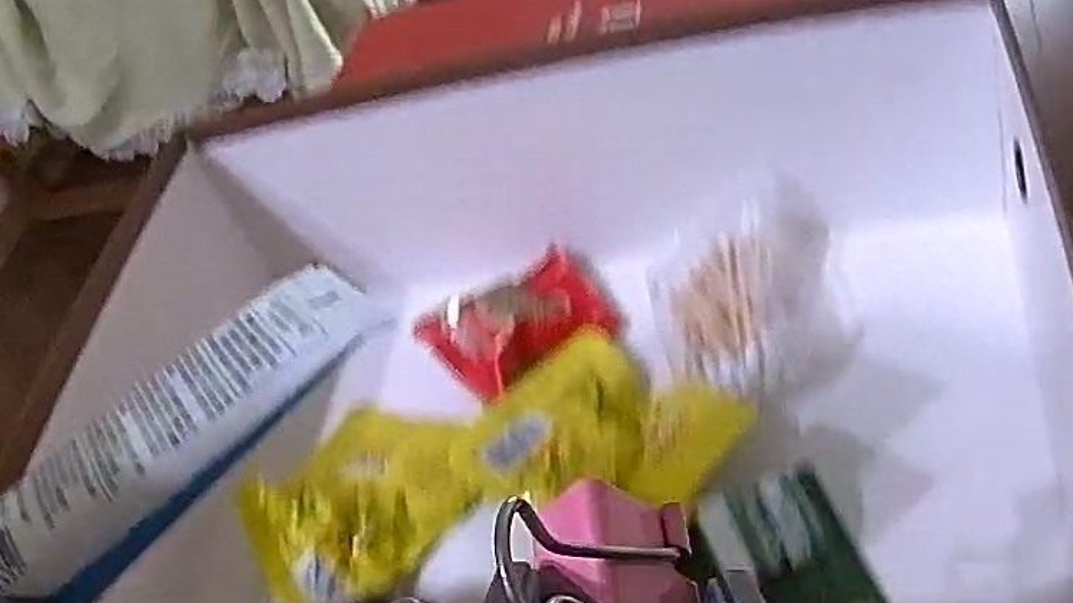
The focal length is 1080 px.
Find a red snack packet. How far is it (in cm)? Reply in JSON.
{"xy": [488, 333], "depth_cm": 42.9}
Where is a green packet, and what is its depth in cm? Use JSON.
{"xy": [775, 527], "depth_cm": 33.3}
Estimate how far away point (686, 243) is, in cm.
43.7
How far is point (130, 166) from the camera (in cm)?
191.4
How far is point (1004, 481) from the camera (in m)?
0.35
